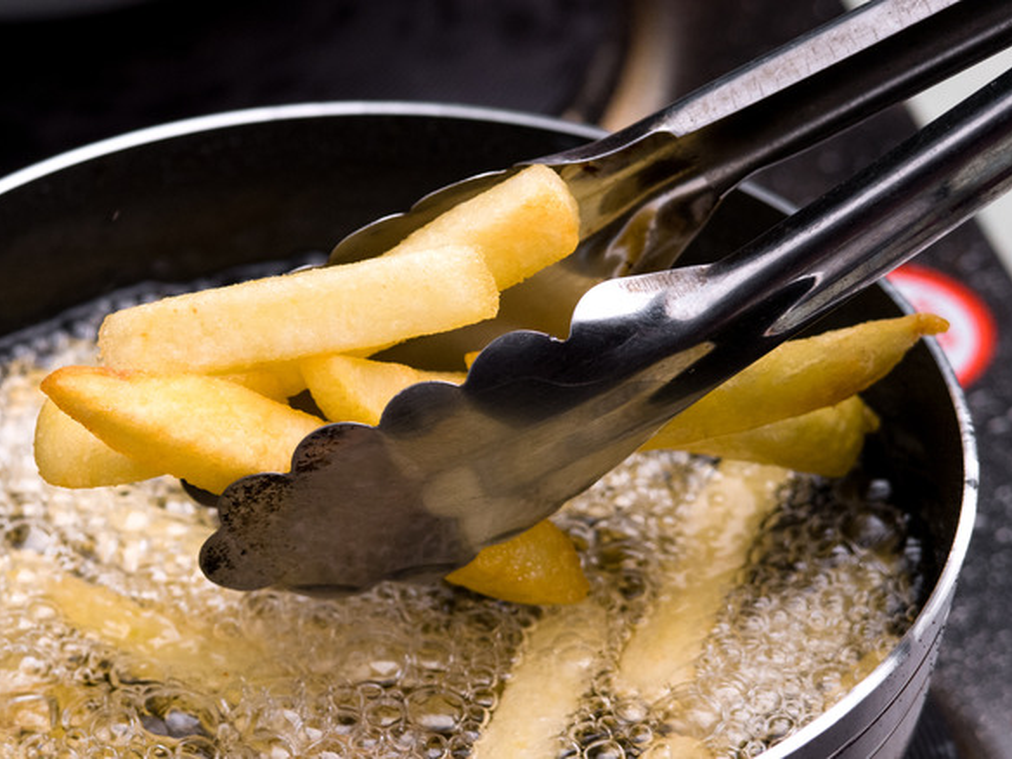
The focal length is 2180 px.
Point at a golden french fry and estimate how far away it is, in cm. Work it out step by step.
Pixel: (302, 312)
Edge pixels: (101, 347), (493, 281)
Apparent span = √((493 − 101)² + (347 − 281)²) = 398 px
True span ≈ 6.3 cm
Depth = focal length × true span ÷ apparent span = 2180 × 6.3 ÷ 398 = 34.5 cm
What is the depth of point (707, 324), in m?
0.337
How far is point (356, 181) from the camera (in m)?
0.469
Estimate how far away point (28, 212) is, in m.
0.447
